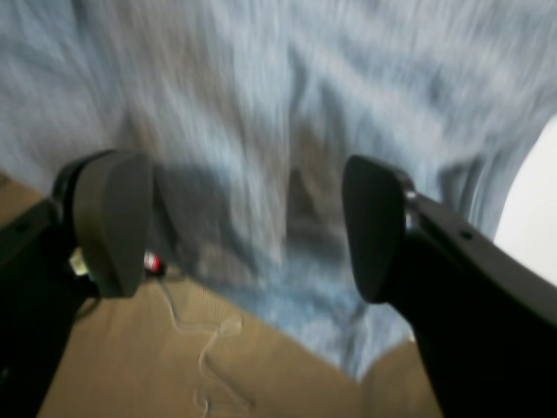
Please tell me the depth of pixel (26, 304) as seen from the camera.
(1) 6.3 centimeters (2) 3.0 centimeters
1
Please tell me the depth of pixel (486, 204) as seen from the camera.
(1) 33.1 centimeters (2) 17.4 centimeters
2
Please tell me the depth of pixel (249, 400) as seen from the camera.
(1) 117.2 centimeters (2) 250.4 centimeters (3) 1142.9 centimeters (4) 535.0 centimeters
1
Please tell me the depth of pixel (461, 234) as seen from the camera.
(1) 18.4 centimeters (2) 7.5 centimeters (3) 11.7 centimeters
2
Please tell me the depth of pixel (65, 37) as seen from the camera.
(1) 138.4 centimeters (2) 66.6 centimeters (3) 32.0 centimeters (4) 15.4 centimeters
4
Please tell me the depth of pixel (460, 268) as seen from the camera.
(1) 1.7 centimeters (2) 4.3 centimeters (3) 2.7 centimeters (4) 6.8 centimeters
4
